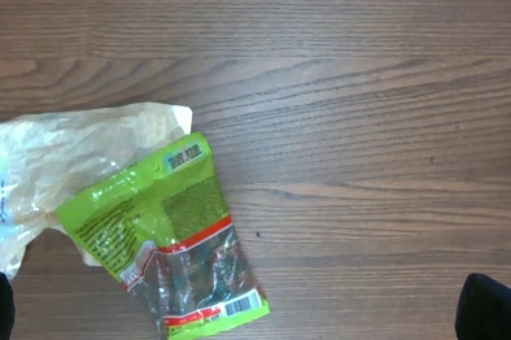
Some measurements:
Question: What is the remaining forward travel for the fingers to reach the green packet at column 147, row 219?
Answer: 22.8 cm

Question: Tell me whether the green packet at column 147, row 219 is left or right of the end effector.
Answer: Left

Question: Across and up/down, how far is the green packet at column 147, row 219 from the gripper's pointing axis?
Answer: Left 7.0 cm, down 14.3 cm

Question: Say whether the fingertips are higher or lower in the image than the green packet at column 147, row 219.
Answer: Lower

